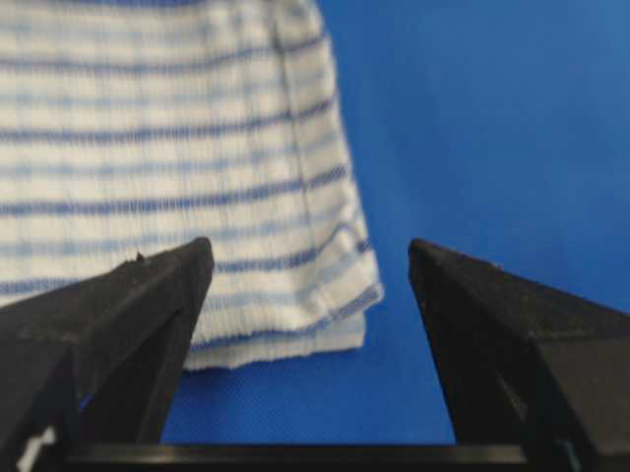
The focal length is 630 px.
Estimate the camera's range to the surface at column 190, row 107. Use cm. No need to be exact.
24 cm.
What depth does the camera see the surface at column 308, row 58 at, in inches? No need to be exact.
9 in.
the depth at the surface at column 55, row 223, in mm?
217 mm.
